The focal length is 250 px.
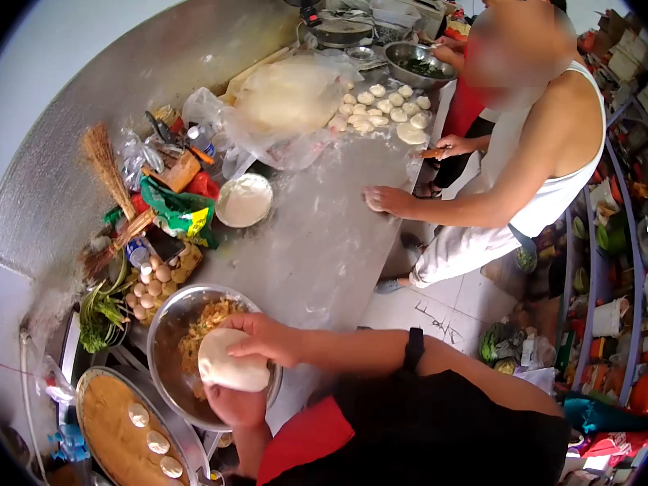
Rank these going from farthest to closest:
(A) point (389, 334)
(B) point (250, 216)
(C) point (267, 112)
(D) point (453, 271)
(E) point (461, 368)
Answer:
(D) point (453, 271) → (C) point (267, 112) → (B) point (250, 216) → (A) point (389, 334) → (E) point (461, 368)

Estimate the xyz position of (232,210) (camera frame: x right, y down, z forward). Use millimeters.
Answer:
(-268, -96, 687)

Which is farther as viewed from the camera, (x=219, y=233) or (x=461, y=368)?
(x=219, y=233)

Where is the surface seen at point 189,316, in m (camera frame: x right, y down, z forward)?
(-0.375, 0.202, 0.599)

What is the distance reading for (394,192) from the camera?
0.70m

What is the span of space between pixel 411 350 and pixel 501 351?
133.5 cm

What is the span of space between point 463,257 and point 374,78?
94.1cm

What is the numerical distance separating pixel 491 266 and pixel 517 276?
33.6 centimetres

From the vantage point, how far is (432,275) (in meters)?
1.05

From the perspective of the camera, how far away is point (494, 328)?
1231mm

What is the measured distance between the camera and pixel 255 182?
0.71 m

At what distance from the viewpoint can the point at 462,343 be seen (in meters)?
1.40

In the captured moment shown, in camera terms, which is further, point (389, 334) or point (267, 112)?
point (267, 112)

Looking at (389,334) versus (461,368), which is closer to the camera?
(461,368)

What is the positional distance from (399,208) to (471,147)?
0.38 metres

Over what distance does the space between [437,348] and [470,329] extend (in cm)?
146.9

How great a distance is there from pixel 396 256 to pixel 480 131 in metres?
0.85

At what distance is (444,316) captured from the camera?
1433mm

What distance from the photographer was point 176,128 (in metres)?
0.60

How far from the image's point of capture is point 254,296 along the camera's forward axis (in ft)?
2.12

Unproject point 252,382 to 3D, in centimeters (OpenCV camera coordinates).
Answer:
(-10.3, 19.8, 30.4)

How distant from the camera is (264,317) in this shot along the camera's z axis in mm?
340

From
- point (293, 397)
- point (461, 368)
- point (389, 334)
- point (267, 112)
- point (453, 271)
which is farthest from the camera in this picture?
point (453, 271)
